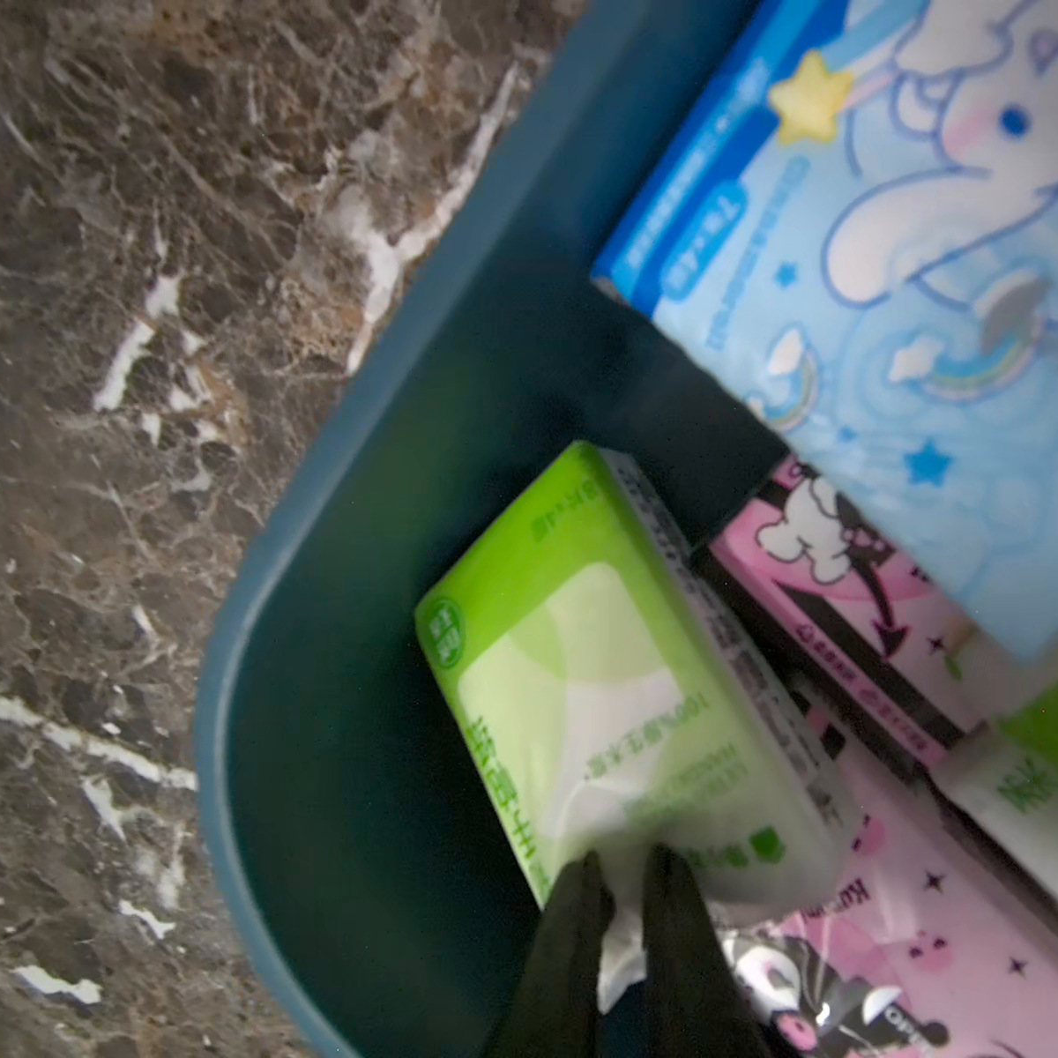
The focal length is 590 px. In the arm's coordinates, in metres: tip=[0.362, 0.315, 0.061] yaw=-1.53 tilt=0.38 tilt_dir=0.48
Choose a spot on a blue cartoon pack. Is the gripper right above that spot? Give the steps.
Blue cartoon pack: at (1013, 302)
Spot straight below the gripper: (619, 880)
Offset right in the image ≈ 0.044 m
Offset up in the image ≈ 0.077 m
Image right, in the arm's axes = (cos(yaw), sin(yaw)) = (cos(-1.53), sin(-1.53)) = (0.041, -0.999)
Image up, in the arm's axes = (-sin(yaw), cos(yaw)) = (0.999, 0.041)
Move = offset right × image right + offset up × image up = 0.044 × (0.041, -0.999) + 0.077 × (0.999, 0.041) = (0.079, -0.041) m
Goal = tip + move = (0.362, 0.315) + (0.079, -0.041) = (0.441, 0.274) m
Distance to move = √(0.079² + (-0.041)²) = 0.089 m
Lined up (within 0.02 m)? 0.089 ≥ 0.02, so no
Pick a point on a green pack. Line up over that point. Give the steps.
Green pack: at (600, 697)
Spot straight below the gripper: (619, 880)
Offset right in the image ≈ -0.003 m
Offset up in the image ≈ 0.028 m
Image right, in the arm's axes = (cos(yaw), sin(yaw)) = (cos(-1.53), sin(-1.53)) = (0.041, -0.999)
Image up, in the arm's axes = (-sin(yaw), cos(yaw)) = (0.999, 0.041)
Move = offset right × image right + offset up × image up = -0.003 × (0.041, -0.999) + 0.028 × (0.999, 0.041) = (0.028, 0.004) m
Goal = tip + move = (0.362, 0.315) + (0.028, 0.004) = (0.390, 0.319) m
Distance to move = √(0.028² + 0.004²) = 0.028 m
Lined up already (within 0.02 m)? 0.028 ≥ 0.02, so no
